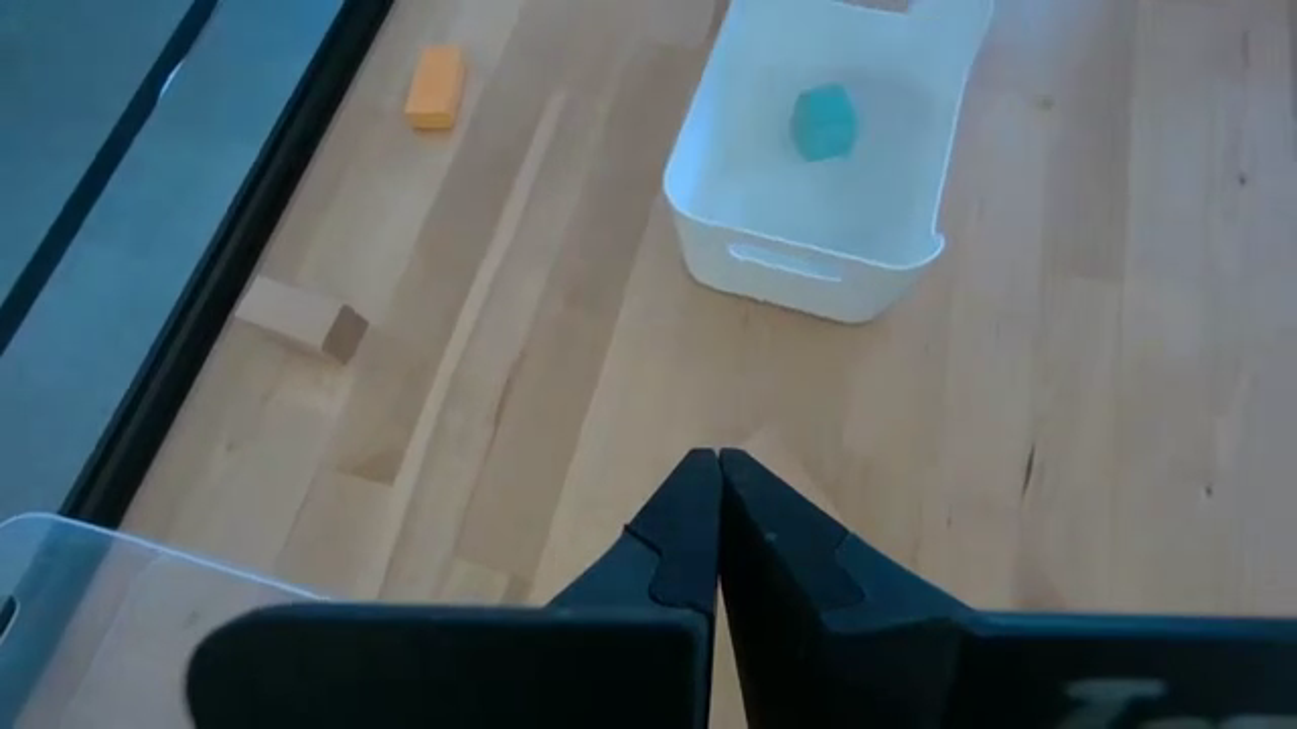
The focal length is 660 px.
[request] How wide does the teal block measure?
[reply] 4.1 centimetres.
[request] How far does the camera sit from the teal block?
[reply] 40.1 centimetres.
